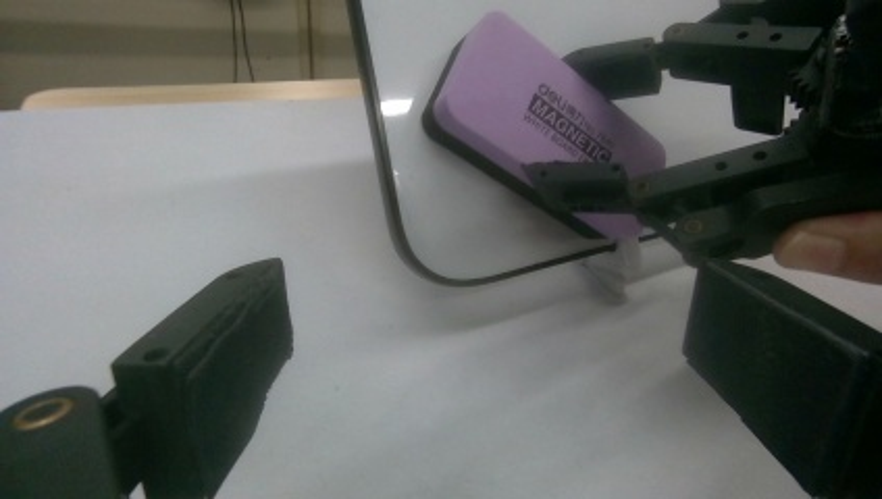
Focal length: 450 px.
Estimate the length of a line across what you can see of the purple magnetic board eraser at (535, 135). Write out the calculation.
Actual size ≈ 5.6 cm
Edge pixels: (501, 179), (581, 80)
Size in the image = √((581 - 501)² + (179 - 80)²) = 127 px
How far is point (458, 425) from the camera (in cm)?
17.7
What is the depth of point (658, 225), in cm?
15.3
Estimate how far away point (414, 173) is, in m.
0.192
